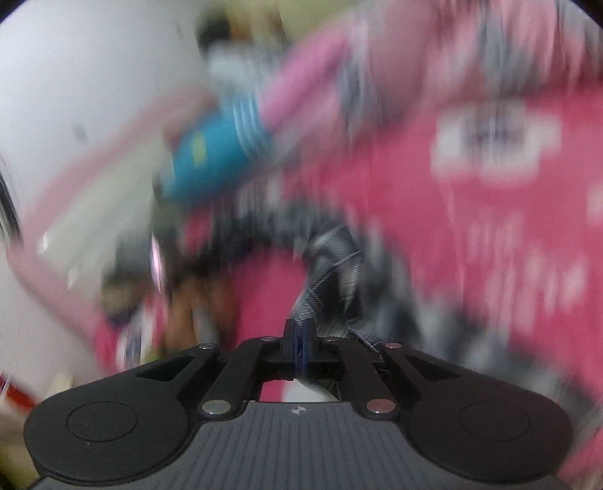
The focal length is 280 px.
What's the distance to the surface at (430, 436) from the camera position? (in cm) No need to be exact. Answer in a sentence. It's about 5 centimeters away.
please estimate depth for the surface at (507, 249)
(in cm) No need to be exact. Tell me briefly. Close to 24 centimeters.
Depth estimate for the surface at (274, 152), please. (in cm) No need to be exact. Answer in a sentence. Its depth is about 70 centimeters.
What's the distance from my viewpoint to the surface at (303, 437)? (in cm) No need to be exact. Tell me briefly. Close to 5 centimeters.
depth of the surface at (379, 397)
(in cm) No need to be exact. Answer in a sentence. I'd say 6 centimeters.
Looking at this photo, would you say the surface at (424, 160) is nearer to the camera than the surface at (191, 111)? Yes
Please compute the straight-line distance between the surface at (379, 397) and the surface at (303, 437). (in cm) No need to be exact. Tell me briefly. Looks like 2 centimeters.
